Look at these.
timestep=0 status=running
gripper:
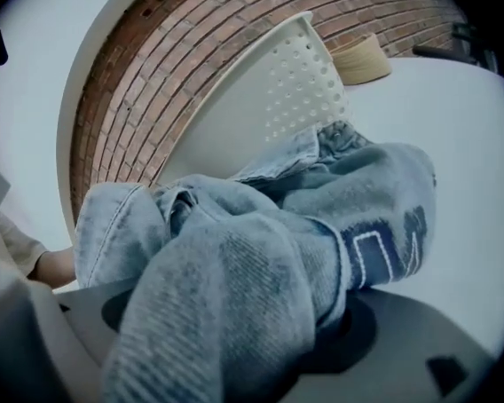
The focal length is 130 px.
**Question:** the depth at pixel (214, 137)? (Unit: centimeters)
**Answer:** Approx. 39.9 centimetres.

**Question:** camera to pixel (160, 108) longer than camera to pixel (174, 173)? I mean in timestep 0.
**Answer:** No.

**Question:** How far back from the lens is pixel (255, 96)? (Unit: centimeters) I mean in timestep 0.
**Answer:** Approx. 28.5 centimetres.

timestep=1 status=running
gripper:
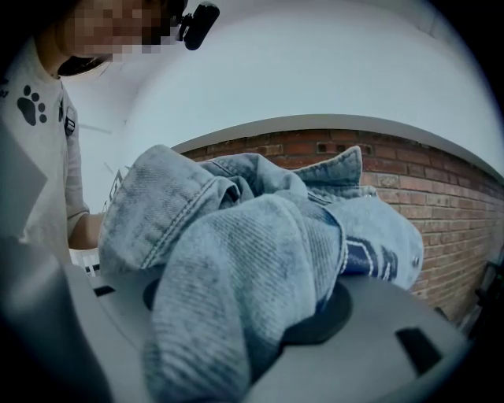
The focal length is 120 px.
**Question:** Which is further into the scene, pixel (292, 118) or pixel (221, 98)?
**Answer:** Pixel (221, 98).

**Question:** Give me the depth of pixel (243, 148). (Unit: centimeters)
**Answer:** Approx. 51.9 centimetres.

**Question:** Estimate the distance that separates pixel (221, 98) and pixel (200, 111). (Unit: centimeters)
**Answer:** Approx. 11.2 centimetres.

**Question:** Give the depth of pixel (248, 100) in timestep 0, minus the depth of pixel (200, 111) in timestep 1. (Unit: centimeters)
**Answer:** -14.1 centimetres.

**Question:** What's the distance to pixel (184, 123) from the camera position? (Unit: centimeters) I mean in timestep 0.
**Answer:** Approx. 40.9 centimetres.

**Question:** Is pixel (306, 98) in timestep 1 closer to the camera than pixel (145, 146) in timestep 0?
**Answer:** Yes.

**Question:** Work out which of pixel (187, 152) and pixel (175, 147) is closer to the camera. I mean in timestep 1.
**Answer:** Pixel (175, 147).

